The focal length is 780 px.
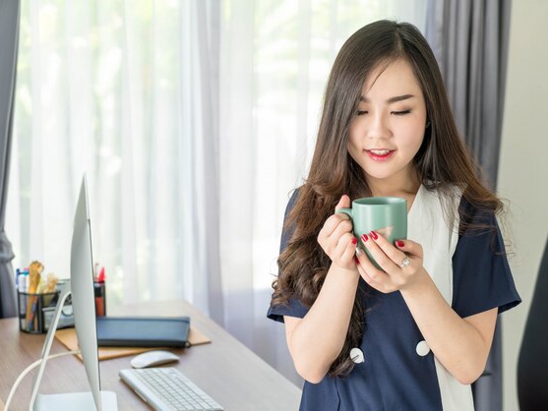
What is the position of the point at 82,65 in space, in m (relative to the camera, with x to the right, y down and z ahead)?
(-0.55, -0.40, 2.25)

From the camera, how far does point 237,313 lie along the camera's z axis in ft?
8.38

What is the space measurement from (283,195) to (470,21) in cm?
91

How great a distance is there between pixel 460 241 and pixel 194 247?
1.30 metres

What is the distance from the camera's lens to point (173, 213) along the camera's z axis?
245 cm

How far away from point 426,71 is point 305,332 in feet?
1.53

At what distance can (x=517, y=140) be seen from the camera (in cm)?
301

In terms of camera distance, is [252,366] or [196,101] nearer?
[252,366]

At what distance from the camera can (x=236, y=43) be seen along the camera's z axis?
2.42 metres

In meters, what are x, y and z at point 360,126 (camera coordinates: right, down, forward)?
(0.14, -0.13, 1.26)

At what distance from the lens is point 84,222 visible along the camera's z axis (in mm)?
1269

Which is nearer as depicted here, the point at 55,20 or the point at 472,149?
the point at 55,20

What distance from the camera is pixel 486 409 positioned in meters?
2.92

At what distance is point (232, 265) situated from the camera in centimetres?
254

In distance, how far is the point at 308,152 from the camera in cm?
259

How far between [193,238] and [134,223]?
0.20 meters

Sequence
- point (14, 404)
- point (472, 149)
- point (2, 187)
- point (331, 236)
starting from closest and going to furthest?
point (331, 236), point (14, 404), point (2, 187), point (472, 149)

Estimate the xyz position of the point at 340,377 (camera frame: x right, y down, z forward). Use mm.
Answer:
(111, 285, 1299)

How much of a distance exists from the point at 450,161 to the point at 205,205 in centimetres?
123

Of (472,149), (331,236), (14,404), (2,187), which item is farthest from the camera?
(472,149)

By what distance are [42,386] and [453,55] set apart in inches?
69.8

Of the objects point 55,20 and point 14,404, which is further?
point 55,20

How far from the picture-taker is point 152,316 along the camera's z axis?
7.03ft
